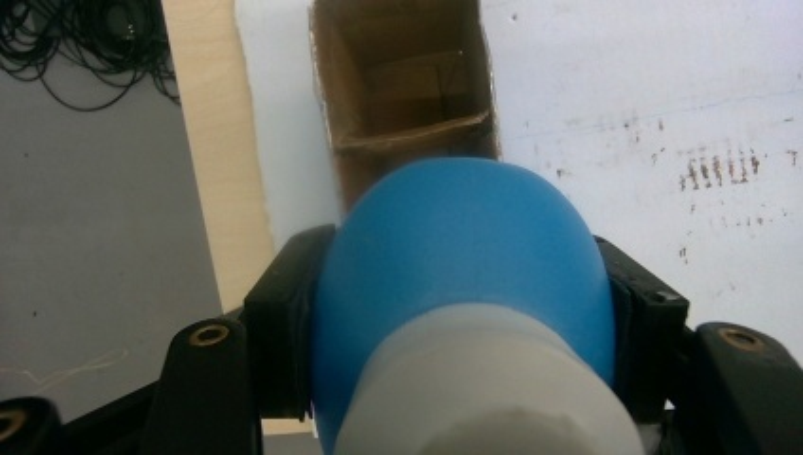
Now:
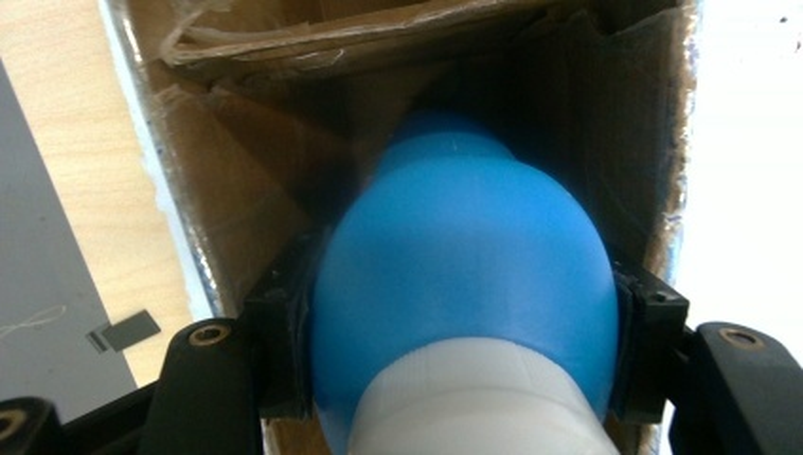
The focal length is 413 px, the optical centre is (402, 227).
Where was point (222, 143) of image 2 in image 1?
[347, 176]
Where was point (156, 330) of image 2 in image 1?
hidden
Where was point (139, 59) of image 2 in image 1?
[331, 147]
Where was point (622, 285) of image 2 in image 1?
on the gripper
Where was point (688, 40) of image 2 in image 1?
[496, 141]
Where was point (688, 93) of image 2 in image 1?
[499, 155]
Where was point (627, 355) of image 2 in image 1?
on the gripper
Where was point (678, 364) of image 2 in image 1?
on the gripper
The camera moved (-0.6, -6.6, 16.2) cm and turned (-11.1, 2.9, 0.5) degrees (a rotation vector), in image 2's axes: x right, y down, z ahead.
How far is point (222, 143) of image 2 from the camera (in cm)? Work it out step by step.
In image 1: (347, 176)
Lens distortion: small
With the camera's turn undone = (347, 176) rotated by (11.1, -2.9, -0.5) degrees = (322, 91)
Shift in x = 322 − 222 = 100 px
Pixels from centre = 322 − 402 = -80 px
Depth = (focal length × move right − pixels from centre × move ahead) ÷ shift = (413 × (-0.6) − (-80) × 16.2) ÷ 100 = (-247.8 − (-1296)) ÷ 100 = 1048.2 ÷ 100 = 10.5 cm
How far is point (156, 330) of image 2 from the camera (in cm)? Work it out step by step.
In image 1: hidden, so can't triangulate
Depth by eye ≈ 31.6 cm
